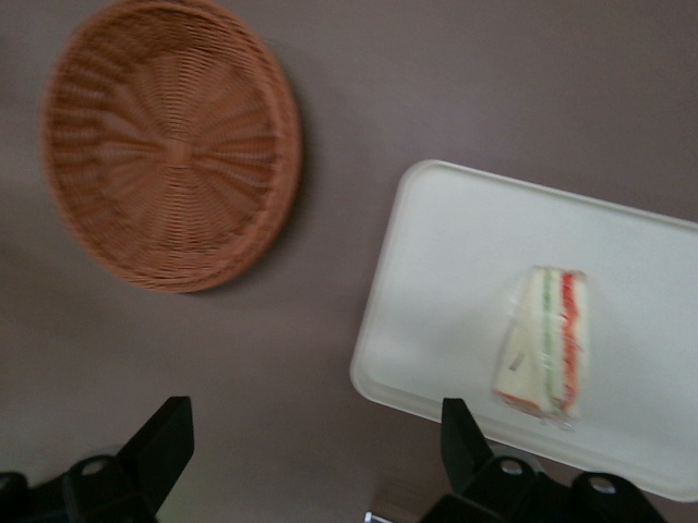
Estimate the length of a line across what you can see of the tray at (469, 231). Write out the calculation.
Actual size ~ 26.8 cm
Edge pixels: (520, 448), (583, 198)
Size in the image = sqrt((583 - 520)**2 + (448 - 198)**2) = 258 px
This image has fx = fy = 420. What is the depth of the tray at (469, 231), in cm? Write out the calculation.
Depth = focal length * actual size / size in the image = 420 * 26.8 / 258 = 43.6 cm
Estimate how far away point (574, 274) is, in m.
0.41
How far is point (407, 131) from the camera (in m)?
0.43
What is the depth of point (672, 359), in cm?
40.8
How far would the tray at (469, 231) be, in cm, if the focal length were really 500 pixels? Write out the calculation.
Depth = focal length * actual size / size in the image = 500 * 26.8 / 258 = 51.9 cm
